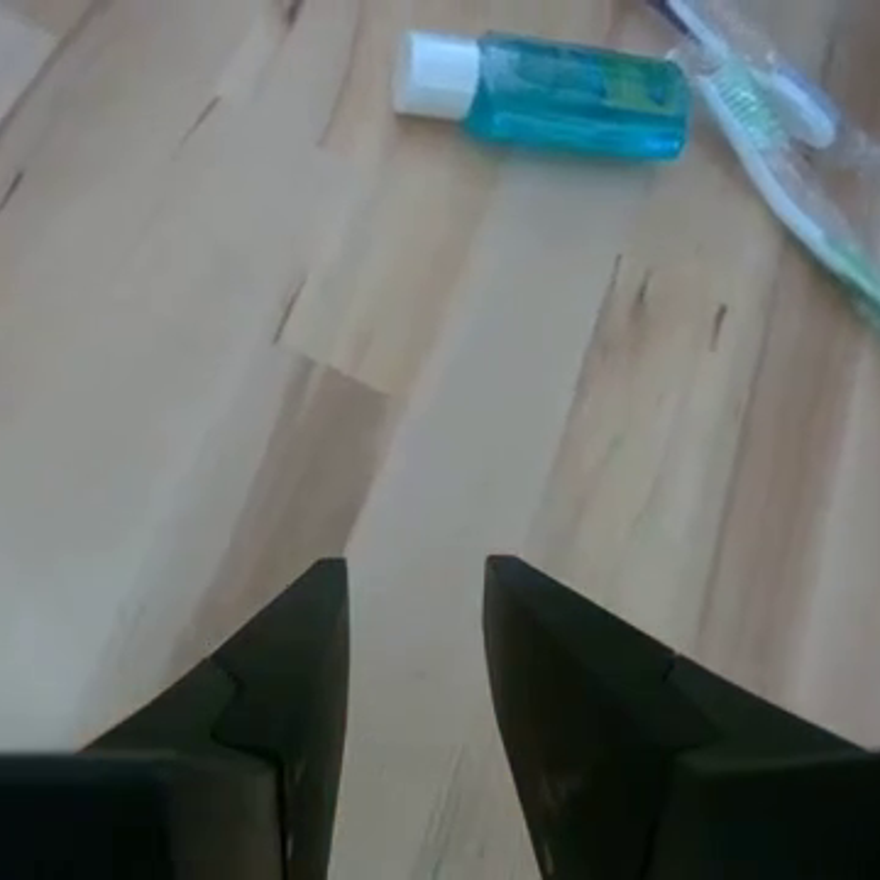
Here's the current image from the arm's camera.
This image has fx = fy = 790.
Tracing a straight line with your finger from the white cap at <441, 57> toward the plastic-wrapped green toothbrush at <729, 89>, do you move left or right?
Answer:
Right
If the camera wanted to lean toward the plastic-wrapped green toothbrush at <729, 89>, which way would it lean, left or right?
Answer:
Right
